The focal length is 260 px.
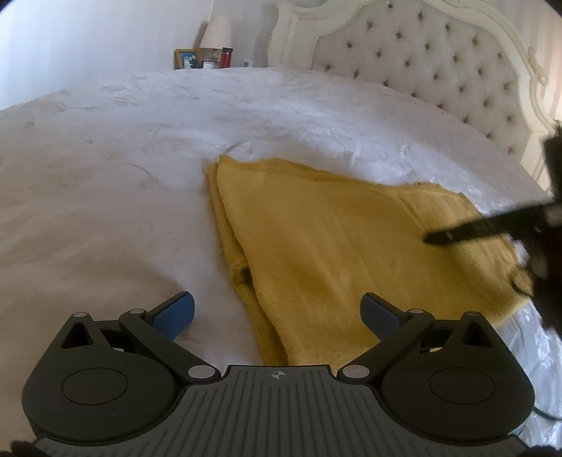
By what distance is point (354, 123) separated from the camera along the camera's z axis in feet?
1.987

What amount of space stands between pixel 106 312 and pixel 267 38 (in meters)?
1.659

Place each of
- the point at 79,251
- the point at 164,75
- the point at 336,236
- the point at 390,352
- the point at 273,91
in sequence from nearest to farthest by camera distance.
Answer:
the point at 390,352 → the point at 79,251 → the point at 336,236 → the point at 164,75 → the point at 273,91

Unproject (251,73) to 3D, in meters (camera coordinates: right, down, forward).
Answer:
(-0.105, -0.592, 0.823)

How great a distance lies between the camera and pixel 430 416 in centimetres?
4.2

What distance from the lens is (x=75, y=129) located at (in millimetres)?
287

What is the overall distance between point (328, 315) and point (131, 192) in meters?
0.202

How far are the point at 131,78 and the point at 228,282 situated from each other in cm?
65.2

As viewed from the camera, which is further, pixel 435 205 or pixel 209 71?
pixel 209 71

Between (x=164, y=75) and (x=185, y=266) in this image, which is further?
(x=164, y=75)

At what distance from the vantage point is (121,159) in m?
0.258

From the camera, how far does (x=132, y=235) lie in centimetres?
17.4

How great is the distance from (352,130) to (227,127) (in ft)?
0.962

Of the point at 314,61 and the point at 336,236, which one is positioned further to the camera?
the point at 314,61

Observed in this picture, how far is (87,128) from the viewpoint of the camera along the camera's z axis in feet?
0.975

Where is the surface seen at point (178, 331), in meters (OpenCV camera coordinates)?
(-0.047, 0.044, 0.111)

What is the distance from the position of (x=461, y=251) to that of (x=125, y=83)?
723 millimetres

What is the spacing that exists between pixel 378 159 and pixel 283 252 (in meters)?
0.344

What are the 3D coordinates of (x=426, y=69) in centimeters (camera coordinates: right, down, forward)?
(71.2, -82.0, 94.9)

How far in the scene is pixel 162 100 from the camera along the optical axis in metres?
0.437

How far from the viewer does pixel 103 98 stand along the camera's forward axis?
15.32 inches

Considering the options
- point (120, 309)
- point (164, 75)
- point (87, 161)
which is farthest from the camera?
point (164, 75)

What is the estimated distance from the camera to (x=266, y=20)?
117.7 cm
